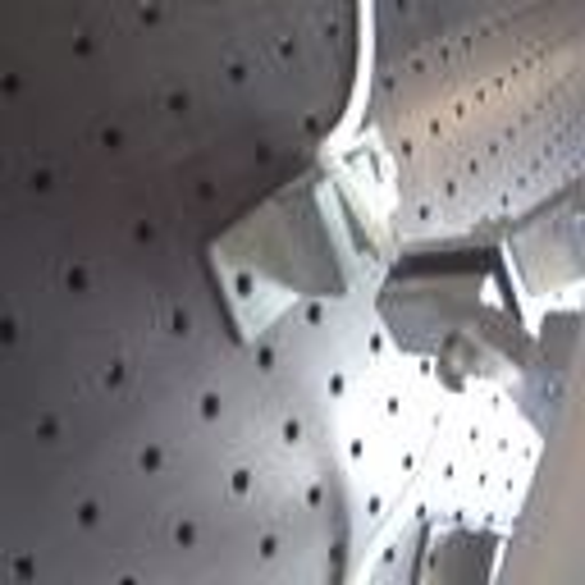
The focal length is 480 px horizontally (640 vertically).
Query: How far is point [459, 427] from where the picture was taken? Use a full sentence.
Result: The estimated depth of point [459, 427] from the camera is 23.8 cm.
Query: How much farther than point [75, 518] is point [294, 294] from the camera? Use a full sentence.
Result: Compared with point [75, 518], point [294, 294] is farther from the lens by 4.2 cm.
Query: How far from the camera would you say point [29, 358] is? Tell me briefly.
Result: Point [29, 358] appears at a camera distance of 12.3 cm.
